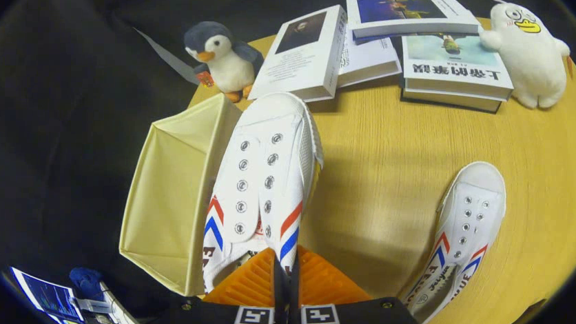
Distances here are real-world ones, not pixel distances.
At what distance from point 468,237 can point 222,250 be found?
24.9cm

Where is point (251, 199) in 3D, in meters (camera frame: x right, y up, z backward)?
(-0.024, -0.028, -0.144)

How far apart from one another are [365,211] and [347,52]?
315 mm

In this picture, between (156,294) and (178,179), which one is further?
(156,294)

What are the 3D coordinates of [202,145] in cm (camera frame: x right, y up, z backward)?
(-16.7, 3.7, -42.1)

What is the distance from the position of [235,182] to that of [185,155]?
1.066ft

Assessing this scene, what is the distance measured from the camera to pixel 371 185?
12.22 inches

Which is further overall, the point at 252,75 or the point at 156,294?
the point at 156,294

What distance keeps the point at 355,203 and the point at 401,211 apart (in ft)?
0.224

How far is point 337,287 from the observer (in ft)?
0.292

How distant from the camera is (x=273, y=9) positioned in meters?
0.549

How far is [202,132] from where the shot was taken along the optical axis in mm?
360

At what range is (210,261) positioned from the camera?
0.458 ft

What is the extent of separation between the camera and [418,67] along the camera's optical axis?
0.263m

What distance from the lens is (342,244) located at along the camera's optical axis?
297 mm

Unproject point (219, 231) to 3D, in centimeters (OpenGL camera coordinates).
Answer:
(-4.8, -5.7, -14.8)

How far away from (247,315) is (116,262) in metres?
1.138

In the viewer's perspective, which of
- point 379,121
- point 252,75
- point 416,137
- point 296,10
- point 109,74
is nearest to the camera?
point 416,137

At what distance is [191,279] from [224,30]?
485 millimetres

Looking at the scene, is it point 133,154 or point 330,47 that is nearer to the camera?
point 330,47

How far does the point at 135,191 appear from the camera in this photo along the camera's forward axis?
313 millimetres

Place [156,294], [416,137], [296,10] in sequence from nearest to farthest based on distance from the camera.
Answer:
[416,137] → [296,10] → [156,294]

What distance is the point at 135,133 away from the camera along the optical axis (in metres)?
0.835
